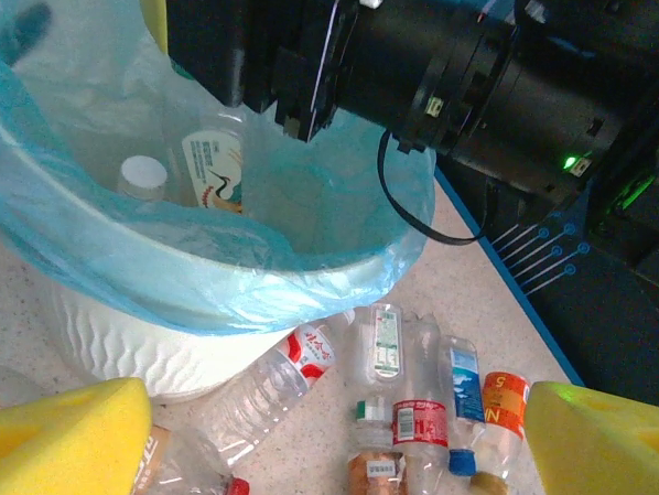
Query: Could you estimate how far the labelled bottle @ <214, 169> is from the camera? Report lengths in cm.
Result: 25.2 centimeters.
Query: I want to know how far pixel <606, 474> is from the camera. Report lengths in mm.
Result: 67 millimeters.
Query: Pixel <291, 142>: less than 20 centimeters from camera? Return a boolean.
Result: False
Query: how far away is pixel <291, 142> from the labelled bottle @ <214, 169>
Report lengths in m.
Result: 0.122 meters.
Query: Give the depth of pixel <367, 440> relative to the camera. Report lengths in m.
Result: 0.451 meters.
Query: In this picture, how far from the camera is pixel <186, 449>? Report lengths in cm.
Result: 36.3 centimeters.
